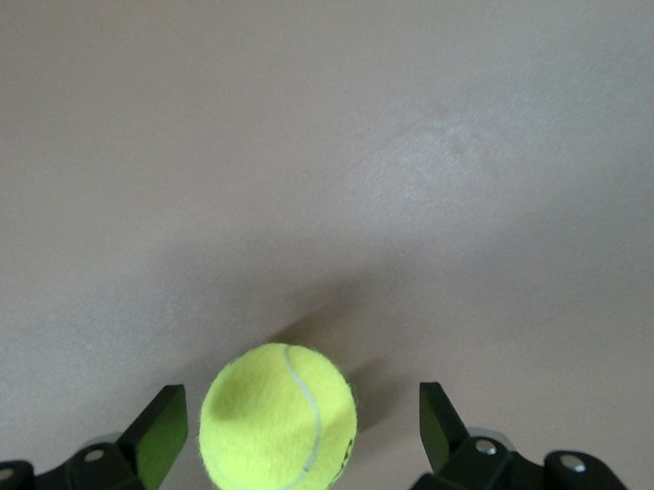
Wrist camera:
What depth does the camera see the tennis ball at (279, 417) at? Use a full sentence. The tennis ball at (279, 417) appears at a camera distance of 15.2 cm.
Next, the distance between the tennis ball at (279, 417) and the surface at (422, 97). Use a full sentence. In the real scene, the tennis ball at (279, 417) and the surface at (422, 97) are separated by 16.6 cm, point to point.
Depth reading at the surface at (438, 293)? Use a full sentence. The depth of the surface at (438, 293) is 20.7 cm.
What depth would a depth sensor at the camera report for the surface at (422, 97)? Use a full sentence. The estimated depth of the surface at (422, 97) from the camera is 20.3 cm.
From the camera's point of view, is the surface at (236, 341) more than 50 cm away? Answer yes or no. no
